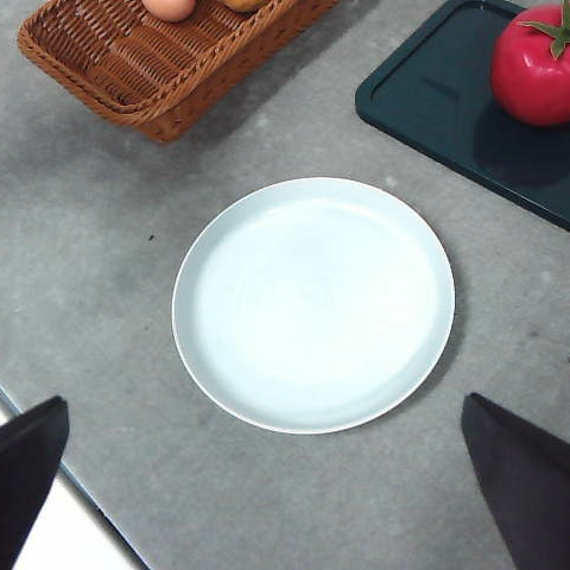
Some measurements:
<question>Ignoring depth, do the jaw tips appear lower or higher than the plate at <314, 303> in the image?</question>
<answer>lower</answer>
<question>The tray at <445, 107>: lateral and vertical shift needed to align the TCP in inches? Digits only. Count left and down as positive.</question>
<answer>(-5.5, -1.9)</answer>
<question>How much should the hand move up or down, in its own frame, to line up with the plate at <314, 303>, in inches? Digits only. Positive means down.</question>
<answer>2.8</answer>
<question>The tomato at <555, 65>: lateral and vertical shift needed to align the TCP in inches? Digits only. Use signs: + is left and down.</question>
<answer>(-7.2, -3.1)</answer>
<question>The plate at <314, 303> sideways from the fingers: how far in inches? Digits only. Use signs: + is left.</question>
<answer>-1.3</answer>
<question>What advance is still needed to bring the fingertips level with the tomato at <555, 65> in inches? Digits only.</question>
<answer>10.4</answer>
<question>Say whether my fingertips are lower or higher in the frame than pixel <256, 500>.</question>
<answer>higher</answer>
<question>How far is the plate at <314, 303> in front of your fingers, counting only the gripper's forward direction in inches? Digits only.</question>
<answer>9.1</answer>
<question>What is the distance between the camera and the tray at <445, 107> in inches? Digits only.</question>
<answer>16.4</answer>
